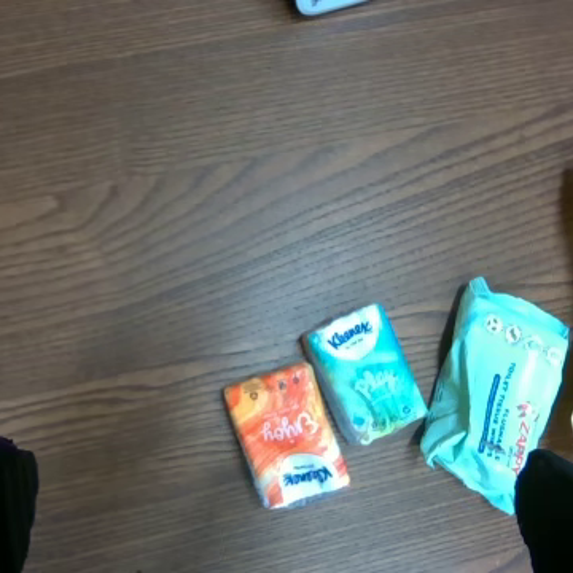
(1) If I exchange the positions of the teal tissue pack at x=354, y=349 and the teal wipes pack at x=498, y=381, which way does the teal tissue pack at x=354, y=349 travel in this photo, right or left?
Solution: right
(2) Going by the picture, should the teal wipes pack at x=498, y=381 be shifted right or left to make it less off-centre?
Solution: left
